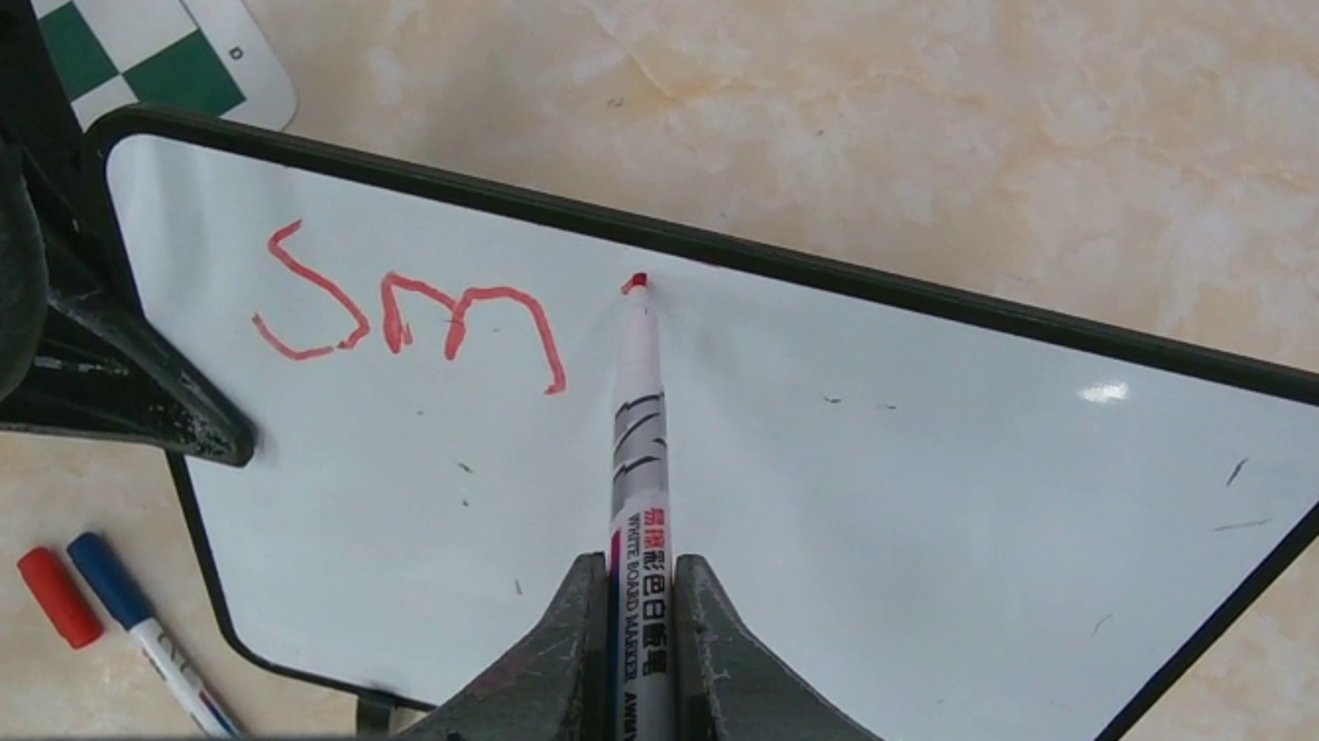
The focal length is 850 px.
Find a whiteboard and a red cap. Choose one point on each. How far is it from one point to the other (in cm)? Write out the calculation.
Whiteboard: at (999, 488), depth ≈ 21.0 cm
Red cap: at (44, 574), depth ≈ 32.8 cm
Gap in the image plane ≈ 32.9 cm
Depth gap = 32.8 - 21.0 = 11.8 cm
Straight-line distance = √(gap in the image plane² + depth gap²) = √(32.9² + 11.8²) = 35.0 cm
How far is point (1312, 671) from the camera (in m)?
0.357
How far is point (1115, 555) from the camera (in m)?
0.217
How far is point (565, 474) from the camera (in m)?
0.229
